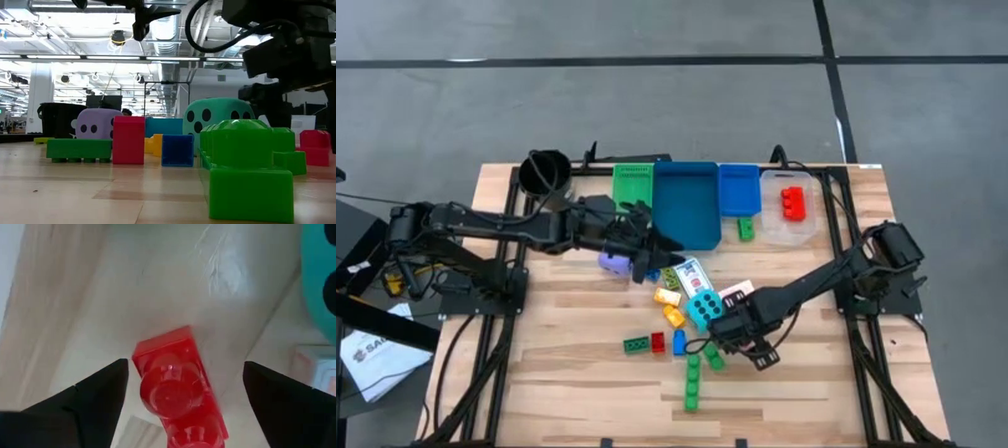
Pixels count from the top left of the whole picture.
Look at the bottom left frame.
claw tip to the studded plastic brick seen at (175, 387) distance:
0.7 inches
